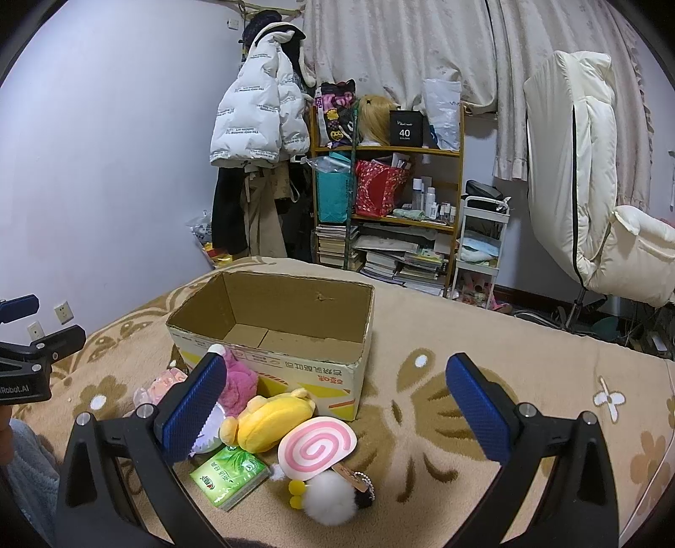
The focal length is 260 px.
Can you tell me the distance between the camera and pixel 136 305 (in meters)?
1.07

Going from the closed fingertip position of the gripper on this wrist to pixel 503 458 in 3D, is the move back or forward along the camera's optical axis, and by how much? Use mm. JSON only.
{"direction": "back", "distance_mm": 77}

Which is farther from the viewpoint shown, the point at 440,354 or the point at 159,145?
the point at 159,145

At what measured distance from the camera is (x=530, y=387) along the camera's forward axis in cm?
28.9

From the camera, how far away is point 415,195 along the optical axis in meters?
1.11

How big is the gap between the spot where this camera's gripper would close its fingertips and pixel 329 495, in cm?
15.5

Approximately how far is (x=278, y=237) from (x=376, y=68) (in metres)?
1.04

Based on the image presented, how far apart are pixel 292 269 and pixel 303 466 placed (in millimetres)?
525

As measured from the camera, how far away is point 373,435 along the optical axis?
26.3 cm

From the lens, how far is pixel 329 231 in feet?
4.05

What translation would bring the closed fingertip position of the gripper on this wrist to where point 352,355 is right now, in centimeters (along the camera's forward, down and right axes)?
(24.6, 7.7, 2.3)

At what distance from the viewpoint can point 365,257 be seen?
129.3 centimetres

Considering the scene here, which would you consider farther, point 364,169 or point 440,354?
point 364,169

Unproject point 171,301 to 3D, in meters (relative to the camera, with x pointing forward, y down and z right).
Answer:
(0.541, 0.052, -0.401)

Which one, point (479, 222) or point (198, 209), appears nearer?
point (479, 222)

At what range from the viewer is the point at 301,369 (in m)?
0.24

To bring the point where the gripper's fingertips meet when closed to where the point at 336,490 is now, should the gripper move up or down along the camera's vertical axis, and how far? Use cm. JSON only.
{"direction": "down", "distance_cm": 14.7}

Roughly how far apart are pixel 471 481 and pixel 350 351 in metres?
0.26

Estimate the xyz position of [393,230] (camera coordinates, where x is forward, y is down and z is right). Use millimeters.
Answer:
(1196, -231, 269)

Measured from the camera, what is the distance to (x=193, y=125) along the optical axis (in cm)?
107.2

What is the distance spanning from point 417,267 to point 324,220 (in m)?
0.49

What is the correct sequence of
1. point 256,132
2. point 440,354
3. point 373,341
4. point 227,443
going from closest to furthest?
1. point 227,443
2. point 440,354
3. point 373,341
4. point 256,132

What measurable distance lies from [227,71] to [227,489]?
1.82 m

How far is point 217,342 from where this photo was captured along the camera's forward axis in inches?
9.92

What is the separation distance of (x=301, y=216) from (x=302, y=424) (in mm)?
1270

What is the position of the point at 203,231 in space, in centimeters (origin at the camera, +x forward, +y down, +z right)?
(121.3, -25.2, -68.7)

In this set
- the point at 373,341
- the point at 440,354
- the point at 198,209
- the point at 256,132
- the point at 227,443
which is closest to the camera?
the point at 227,443
